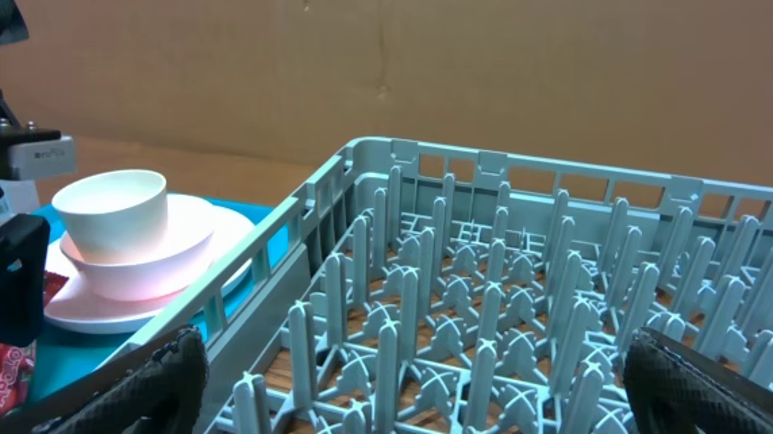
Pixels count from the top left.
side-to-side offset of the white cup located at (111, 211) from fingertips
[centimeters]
22.1 cm left
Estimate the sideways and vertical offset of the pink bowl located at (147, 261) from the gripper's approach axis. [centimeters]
20.4 cm left, then 11.7 cm down
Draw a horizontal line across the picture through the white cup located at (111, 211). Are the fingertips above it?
No
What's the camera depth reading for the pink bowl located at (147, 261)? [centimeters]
Approximately 33.2 cm
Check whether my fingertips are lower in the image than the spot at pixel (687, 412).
No
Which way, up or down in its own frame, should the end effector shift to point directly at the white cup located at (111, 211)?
Down
